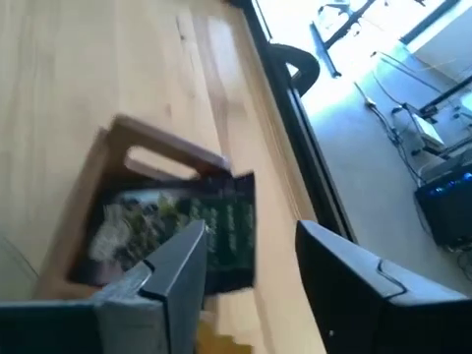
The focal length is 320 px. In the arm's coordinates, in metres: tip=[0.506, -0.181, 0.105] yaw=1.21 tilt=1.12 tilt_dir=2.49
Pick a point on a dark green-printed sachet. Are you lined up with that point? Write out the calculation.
Dark green-printed sachet: pixel (220, 232)
Where the gripper would land, going straight down: (148, 312)
Error right in the picture ≈ 0.011 m
Error up in the picture ≈ 0.024 m
Picture right, in the arm's axes = (cos(yaw), sin(yaw)) = (cos(1.21), sin(1.21)) = (0.353, 0.936)
Picture up, in the arm's axes = (-sin(yaw), cos(yaw)) = (-0.936, 0.353)
Move = error right * picture right + error up * picture up = 0.011 * (0.353, 0.936) + 0.024 * (-0.936, 0.353) = (-0.019, 0.019) m
Target = tip + move = (0.506, -0.181) + (-0.019, 0.019) = (0.487, -0.162) m
Distance to move = sqrt((-0.019)^2 + 0.019^2) = 0.027 m
Lined up (within 0.02 m)? 0.027 >= 0.02, so no
